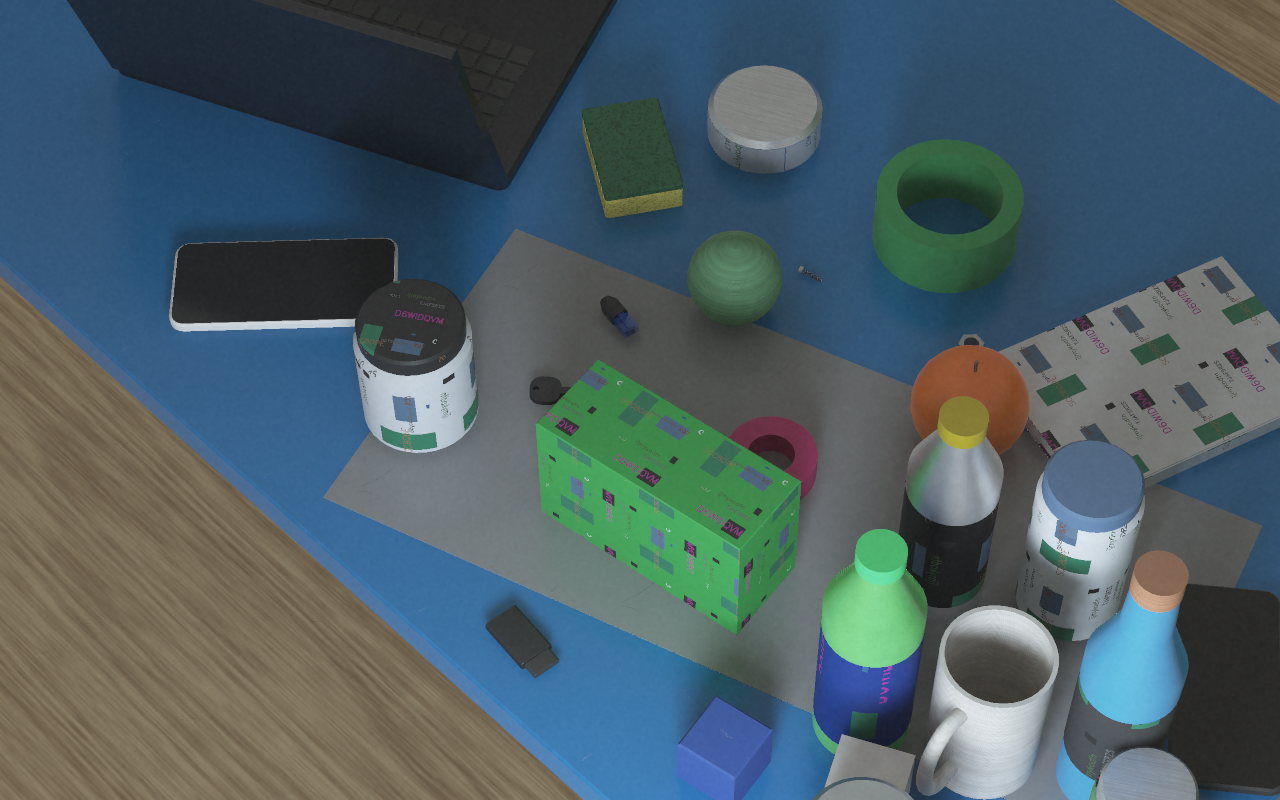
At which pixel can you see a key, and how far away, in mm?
(546, 390), 1772 mm

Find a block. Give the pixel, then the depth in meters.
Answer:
(724, 751), 1.559 meters

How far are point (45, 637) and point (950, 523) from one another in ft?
4.802

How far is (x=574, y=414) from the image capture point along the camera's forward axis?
163.9cm

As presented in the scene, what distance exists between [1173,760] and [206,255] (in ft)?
2.570

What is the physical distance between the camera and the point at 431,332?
167.9cm

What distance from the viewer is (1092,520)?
1.540 m

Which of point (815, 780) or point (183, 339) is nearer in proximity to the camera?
point (815, 780)

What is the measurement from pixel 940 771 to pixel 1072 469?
0.663 feet

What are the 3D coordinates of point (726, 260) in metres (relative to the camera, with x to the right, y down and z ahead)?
(0.060, -0.096, 1.762)

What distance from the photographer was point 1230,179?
1888 millimetres

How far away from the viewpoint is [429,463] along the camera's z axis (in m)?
1.741

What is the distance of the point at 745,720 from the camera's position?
1.571 m

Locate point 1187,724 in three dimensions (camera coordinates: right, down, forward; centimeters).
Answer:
(34.5, 20.4, 160.6)

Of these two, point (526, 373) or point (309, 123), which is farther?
point (309, 123)

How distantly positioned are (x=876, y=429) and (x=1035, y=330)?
0.478 ft

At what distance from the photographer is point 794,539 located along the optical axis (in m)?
1.656

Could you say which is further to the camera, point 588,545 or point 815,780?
point 588,545

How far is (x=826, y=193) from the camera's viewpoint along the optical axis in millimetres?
1884
